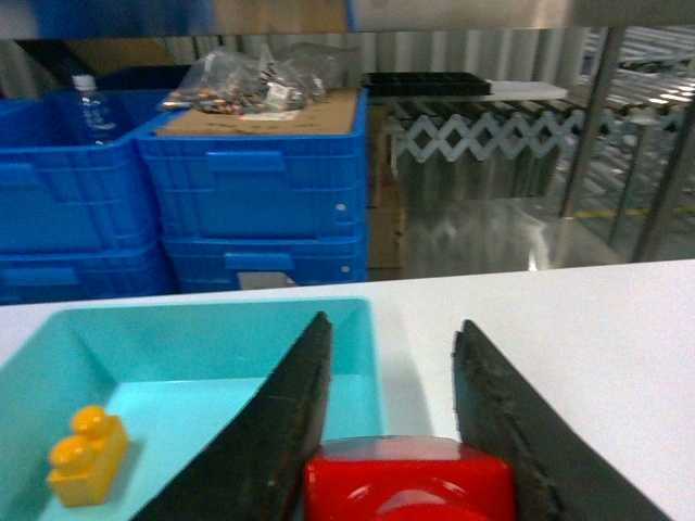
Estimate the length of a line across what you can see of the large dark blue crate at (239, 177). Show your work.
Actual span ≈ 30.7 cm
Edge pixels: (155, 188), (365, 162)
Span in the image = √((365 - 155)² + (188 - 162)²) = 212 px
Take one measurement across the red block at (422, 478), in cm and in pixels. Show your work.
Actual span ≈ 3.2 cm
Edge pixels: (304, 478), (512, 478)
Span in the image = 512 - 304 = 208 px
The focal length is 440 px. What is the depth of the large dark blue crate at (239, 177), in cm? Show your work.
Depth = focal length · actual span / span in the image = 440 · 30.7 / 212 = 63.7 cm
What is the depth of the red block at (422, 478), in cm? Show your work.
Depth = focal length · actual span / span in the image = 440 · 3.2 / 208 = 6.8 cm
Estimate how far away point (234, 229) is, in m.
0.665
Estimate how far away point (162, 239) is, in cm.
67.6
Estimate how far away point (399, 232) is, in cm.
111.9
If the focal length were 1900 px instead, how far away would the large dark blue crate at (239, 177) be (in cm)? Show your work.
Depth = focal length · actual span / span in the image = 1900 · 30.7 / 212 = 275.1 cm
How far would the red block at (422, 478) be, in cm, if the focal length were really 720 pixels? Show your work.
Depth = focal length · actual span / span in the image = 720 · 3.2 / 208 = 11.1 cm
